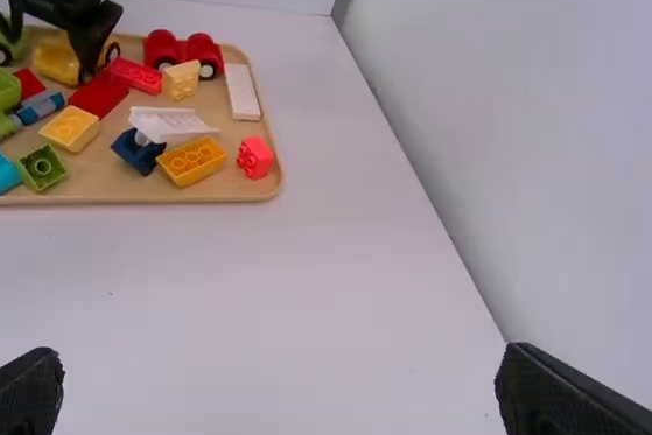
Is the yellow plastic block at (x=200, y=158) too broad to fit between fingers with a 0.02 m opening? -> Yes
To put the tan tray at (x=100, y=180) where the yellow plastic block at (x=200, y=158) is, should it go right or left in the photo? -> right
